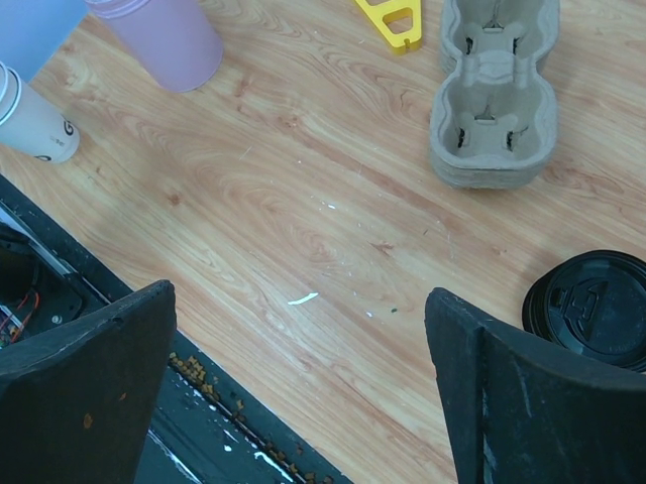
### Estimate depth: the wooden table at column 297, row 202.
49.4 cm

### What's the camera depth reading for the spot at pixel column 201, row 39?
53.0 cm

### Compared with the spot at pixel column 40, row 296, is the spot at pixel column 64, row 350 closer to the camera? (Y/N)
Y

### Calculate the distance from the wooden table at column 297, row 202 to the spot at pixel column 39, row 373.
42.4 cm

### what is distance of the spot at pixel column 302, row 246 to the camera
47.8 cm

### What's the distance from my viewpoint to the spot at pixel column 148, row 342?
12.5 cm

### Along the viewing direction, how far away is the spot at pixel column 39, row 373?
7.7 cm

